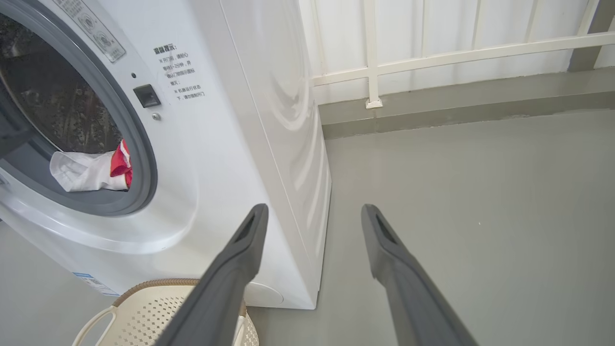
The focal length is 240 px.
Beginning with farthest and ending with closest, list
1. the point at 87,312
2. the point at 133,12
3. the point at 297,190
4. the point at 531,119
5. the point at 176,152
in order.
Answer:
the point at 531,119 → the point at 87,312 → the point at 297,190 → the point at 176,152 → the point at 133,12

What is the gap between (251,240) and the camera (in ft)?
0.275

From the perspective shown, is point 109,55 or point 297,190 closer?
point 109,55

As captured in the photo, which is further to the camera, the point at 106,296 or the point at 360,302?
the point at 106,296

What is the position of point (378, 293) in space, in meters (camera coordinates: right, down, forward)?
(0.147, 0.205, 0.477)

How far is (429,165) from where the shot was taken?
0.757 m

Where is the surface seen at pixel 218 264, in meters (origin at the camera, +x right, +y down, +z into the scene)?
(-0.028, 0.023, 0.075)

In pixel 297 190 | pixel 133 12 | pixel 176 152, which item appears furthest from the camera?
pixel 297 190

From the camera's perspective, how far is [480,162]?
70.9cm

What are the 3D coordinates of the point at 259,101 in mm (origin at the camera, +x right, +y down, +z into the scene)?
(-53, -105, 270)

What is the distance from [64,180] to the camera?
1.262 ft

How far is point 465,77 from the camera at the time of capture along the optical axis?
1026 mm

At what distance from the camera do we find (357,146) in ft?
3.134

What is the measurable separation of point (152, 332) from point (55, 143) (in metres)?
0.411

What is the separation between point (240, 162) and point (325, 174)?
1.414 ft

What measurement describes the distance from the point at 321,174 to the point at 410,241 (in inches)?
10.60

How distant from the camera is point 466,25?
863 mm

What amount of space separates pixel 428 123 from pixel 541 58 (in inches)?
22.15

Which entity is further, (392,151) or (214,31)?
(392,151)

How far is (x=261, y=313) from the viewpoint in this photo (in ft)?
1.636

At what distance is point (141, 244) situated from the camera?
0.411 metres

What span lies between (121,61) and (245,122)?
12.7 centimetres

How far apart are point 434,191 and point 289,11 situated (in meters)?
0.564
